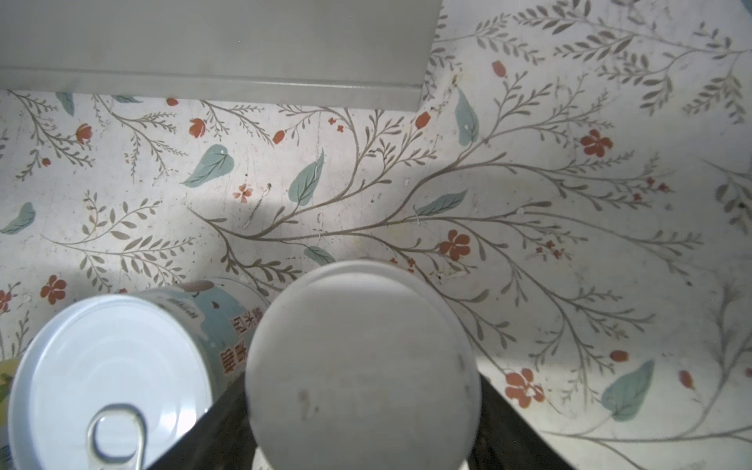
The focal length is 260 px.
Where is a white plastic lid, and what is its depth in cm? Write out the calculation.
Position in the image: (380, 402)
Edges: (246, 365), (476, 365)
Apparent span = 476 - 246 = 230 px
True span ≈ 6.3 cm
Distance = focal length · true span / apparent span = 260 · 6.3 / 230 = 7.1 cm
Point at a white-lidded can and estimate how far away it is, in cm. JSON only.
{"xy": [150, 351], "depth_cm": 9.2}
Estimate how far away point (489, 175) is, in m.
0.14
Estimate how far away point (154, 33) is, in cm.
11.2
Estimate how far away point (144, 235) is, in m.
0.16
